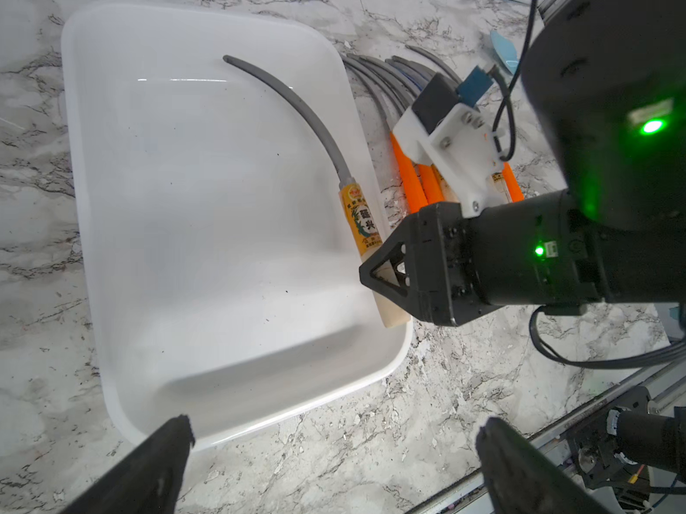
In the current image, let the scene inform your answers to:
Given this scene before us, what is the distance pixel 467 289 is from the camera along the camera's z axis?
0.172 metres

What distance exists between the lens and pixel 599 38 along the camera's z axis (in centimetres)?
7.8

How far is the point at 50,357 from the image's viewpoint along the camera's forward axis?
226 millimetres

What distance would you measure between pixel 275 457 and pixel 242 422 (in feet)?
0.295

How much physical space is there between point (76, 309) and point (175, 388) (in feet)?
0.347

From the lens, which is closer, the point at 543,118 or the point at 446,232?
the point at 543,118

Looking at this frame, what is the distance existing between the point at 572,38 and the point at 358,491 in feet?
1.170

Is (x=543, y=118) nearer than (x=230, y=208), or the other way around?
(x=543, y=118)

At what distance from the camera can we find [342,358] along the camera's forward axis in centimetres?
31.0

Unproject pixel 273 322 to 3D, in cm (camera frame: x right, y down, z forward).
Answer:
(-7.3, 6.4, 29.8)

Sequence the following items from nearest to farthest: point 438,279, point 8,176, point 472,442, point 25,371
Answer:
1. point 472,442
2. point 438,279
3. point 25,371
4. point 8,176

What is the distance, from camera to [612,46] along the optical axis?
0.075m

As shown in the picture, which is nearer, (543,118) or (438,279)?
(543,118)

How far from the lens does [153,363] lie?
251 mm

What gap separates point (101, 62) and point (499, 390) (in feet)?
1.847

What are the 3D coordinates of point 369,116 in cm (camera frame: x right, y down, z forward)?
(3.5, -18.3, 41.5)

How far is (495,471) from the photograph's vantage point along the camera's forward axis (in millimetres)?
73

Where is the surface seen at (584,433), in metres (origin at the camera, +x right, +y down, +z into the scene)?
(0.334, 0.230, 0.421)

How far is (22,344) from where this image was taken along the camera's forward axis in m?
0.221

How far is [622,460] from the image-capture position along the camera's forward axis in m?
0.431

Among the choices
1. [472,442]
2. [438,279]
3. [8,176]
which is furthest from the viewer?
[8,176]

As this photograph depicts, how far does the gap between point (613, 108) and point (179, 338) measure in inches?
12.03

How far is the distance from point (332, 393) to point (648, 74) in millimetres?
235
